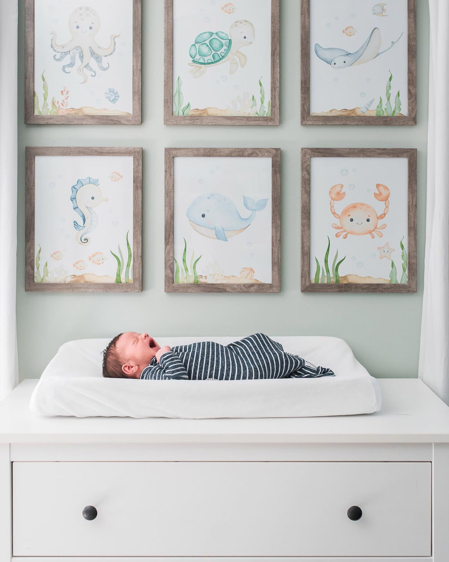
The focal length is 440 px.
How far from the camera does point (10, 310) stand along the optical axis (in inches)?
57.9

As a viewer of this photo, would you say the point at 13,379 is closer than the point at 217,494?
No

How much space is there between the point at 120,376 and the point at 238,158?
2.76ft

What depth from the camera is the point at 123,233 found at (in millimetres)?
1575

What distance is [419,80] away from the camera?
1559mm

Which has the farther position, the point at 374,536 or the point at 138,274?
the point at 138,274

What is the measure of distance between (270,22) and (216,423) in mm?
1341

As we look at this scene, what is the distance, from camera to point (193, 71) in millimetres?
1544

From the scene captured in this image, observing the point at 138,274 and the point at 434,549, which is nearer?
the point at 434,549

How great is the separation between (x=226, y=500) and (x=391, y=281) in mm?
943

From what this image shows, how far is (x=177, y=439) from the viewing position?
3.48 ft

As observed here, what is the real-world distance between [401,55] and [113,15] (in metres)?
1.02

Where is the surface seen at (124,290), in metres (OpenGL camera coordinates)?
(-0.36, -0.04, -1.58)

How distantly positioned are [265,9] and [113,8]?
1.74 ft

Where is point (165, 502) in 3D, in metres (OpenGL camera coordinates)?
(-0.15, -0.54, -1.08)

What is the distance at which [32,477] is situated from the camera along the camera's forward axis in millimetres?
1088

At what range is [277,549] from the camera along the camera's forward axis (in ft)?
3.57

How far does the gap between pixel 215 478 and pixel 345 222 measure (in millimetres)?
964

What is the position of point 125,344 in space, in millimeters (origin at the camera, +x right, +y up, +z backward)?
(-321, -205, -1425)

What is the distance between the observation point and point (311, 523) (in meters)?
1.08

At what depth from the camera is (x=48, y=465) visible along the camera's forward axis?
42.9 inches
